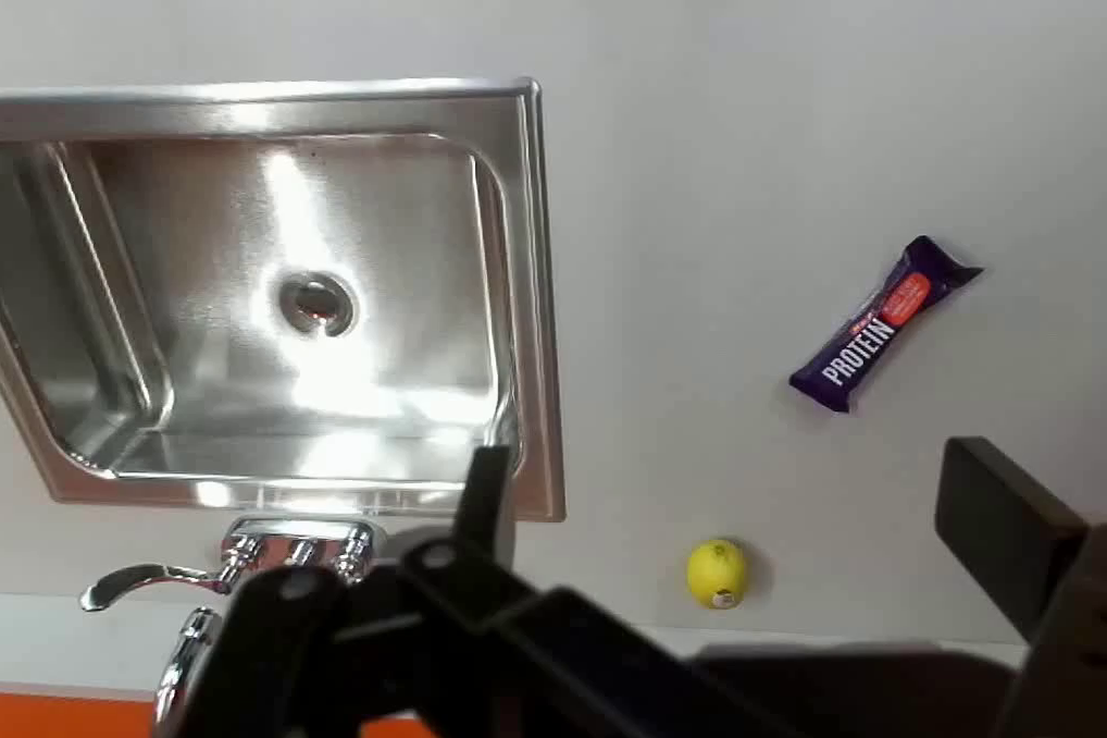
Input: How wide should I open the fingers to get around the yellow lemon-like ball near x=719, y=573?
Output: 55 mm.
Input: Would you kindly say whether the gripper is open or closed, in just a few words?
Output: It is open
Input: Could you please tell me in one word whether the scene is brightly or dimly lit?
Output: Brightly
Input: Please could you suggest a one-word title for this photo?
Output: Countertop
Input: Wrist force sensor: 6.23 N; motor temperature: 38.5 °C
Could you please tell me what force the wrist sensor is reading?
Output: The wrist force sensor is reading 6.23 N.
